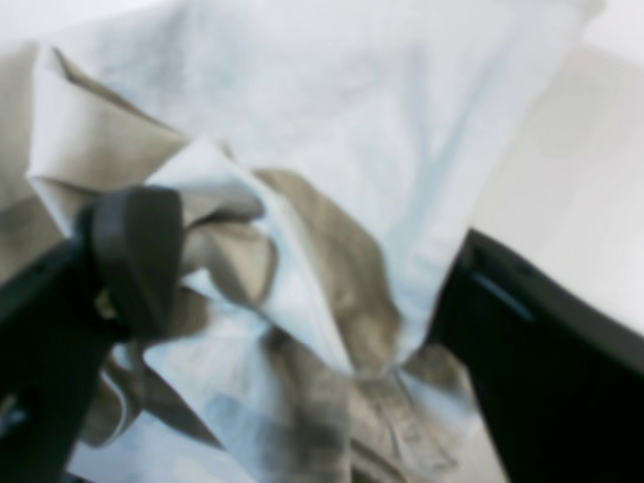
Estimate the camera's range to the point at x=550, y=171.
Options: 2.5 centimetres | 10.5 centimetres | 5.1 centimetres
10.5 centimetres
From the camera, how far is the point at x=555, y=94?
Options: 10.1 centimetres | 2.1 centimetres | 4.6 centimetres
10.1 centimetres
Give the 3D distance separating the point at x=555, y=94 and the point at x=587, y=59.
1.0 centimetres
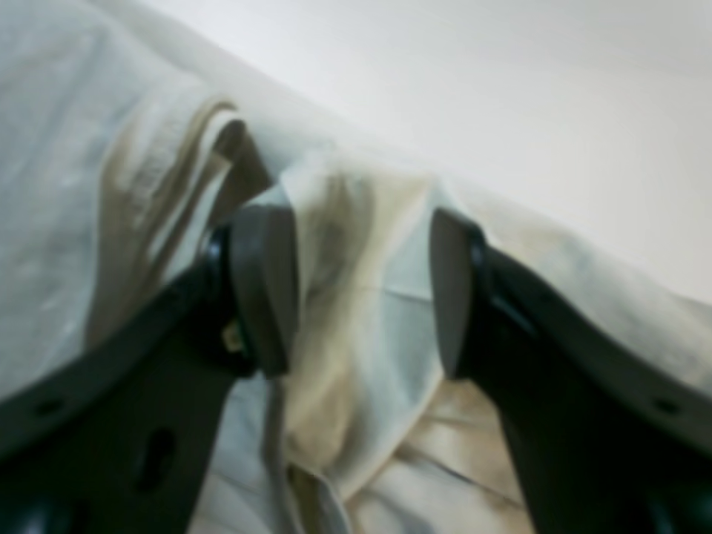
Estimate the camera's range to the point at x=188, y=357.
Options: 7.9 centimetres | 14.1 centimetres
7.9 centimetres
From the camera, how far is the point at x=706, y=125?
Options: 10.7 centimetres | 19.3 centimetres
19.3 centimetres
Give the 3D distance separating the point at x=644, y=258 and the point at x=188, y=357.
Options: 19.9 centimetres | 12.7 centimetres | 8.1 centimetres | 31.2 centimetres
19.9 centimetres
